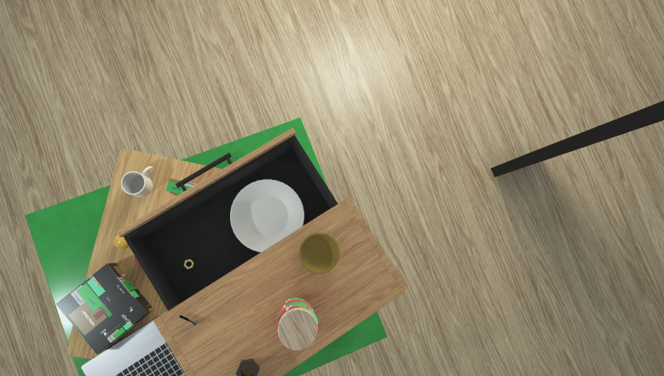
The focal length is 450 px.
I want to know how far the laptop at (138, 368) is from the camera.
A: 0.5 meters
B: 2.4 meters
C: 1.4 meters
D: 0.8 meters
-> C
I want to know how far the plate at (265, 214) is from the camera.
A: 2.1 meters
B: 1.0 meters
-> B
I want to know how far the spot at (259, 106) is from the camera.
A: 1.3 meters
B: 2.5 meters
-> B
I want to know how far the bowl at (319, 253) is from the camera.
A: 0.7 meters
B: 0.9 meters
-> B
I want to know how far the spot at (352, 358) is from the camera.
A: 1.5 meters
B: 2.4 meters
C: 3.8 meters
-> B
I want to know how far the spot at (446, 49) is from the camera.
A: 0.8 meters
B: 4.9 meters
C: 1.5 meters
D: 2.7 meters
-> D
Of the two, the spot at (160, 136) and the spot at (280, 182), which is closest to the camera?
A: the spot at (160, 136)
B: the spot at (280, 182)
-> B
